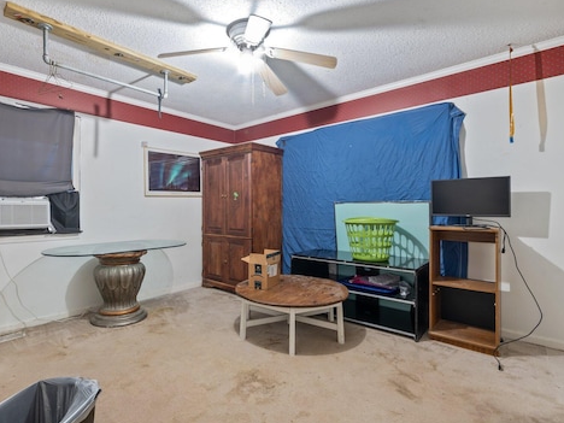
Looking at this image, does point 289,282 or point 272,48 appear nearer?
point 272,48

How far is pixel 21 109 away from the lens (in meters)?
2.80

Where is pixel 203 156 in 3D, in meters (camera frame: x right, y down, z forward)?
(-1.19, -0.83, 4.54)

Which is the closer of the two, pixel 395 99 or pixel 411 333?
pixel 411 333

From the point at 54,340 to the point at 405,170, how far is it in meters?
3.80

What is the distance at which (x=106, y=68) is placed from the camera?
2.92 metres

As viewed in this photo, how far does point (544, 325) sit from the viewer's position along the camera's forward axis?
2.93 m

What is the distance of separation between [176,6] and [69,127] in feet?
6.43

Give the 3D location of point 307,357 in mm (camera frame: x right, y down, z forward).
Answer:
(184, 1134, 2530)

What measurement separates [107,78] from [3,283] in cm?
220

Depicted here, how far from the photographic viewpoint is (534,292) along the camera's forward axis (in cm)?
296

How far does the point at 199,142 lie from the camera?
15.2ft

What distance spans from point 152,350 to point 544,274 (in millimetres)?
3339

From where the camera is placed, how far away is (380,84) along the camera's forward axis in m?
3.66

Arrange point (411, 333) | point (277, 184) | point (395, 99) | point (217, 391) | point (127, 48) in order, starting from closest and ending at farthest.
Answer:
point (217, 391), point (127, 48), point (411, 333), point (395, 99), point (277, 184)

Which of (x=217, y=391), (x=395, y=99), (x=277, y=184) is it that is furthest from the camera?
(x=277, y=184)

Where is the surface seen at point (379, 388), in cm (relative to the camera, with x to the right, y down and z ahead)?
(61, 115, 216)

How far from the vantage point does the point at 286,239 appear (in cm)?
452

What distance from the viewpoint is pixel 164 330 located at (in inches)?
115

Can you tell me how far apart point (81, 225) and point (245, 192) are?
1962 millimetres

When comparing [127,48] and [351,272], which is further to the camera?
[351,272]

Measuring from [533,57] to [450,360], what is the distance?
8.67ft

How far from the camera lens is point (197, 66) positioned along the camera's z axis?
2.98m
